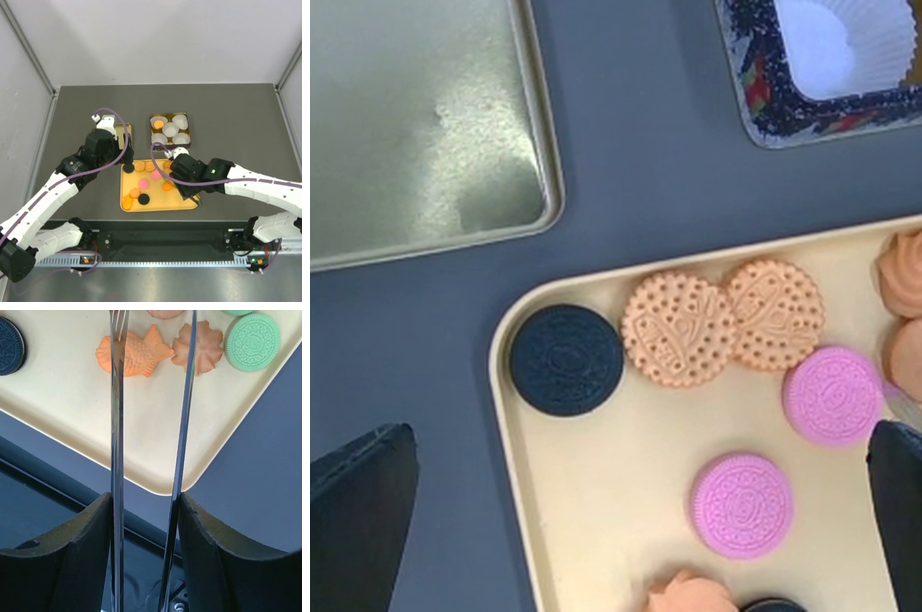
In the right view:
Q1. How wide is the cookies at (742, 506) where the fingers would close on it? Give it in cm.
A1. about 4.6 cm

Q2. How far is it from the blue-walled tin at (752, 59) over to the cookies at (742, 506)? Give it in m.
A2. about 0.186 m

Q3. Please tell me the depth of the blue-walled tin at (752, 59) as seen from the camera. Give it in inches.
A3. about 12.7 in

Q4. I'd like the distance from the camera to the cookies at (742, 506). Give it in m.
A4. about 0.330 m

